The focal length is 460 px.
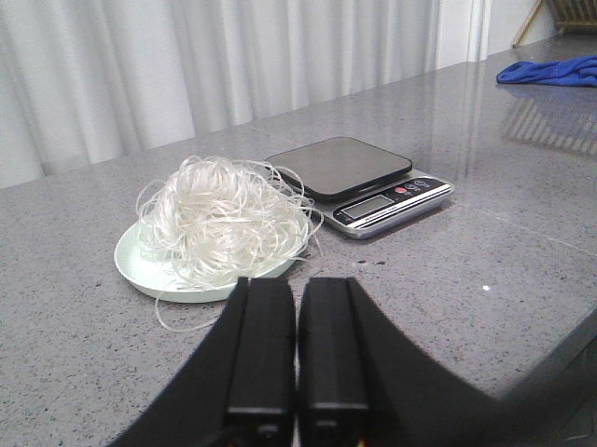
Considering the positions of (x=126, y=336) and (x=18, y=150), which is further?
(x=18, y=150)

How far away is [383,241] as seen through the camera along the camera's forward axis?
17.60 inches

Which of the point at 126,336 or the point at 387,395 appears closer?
the point at 387,395

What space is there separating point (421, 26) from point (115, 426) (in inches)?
40.00

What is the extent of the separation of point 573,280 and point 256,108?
2.164ft

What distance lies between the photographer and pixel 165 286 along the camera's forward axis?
0.40 m

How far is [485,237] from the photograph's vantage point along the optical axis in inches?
17.26

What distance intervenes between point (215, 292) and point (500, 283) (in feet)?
0.76

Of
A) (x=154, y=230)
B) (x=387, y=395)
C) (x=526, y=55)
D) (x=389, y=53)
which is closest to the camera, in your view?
(x=387, y=395)

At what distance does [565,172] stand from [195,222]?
441mm

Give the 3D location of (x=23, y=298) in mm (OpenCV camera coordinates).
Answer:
(-247, 86, 414)

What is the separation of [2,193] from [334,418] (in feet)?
2.35

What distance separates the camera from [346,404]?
0.249ft

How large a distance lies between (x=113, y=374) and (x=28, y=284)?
17.3 centimetres

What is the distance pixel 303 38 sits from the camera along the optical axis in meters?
0.90

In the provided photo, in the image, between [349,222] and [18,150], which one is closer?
[349,222]

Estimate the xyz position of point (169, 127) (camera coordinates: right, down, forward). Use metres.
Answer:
(-0.225, -0.132, 0.795)

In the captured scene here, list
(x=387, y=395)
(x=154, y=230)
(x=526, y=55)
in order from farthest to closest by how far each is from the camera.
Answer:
1. (x=526, y=55)
2. (x=154, y=230)
3. (x=387, y=395)

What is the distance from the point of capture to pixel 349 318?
98 millimetres

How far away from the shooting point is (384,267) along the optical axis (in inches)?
16.06

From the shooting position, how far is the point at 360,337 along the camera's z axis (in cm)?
8.9

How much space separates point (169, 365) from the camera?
1.068 ft

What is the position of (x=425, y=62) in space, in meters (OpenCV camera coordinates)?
(0.302, -0.335, 1.097)
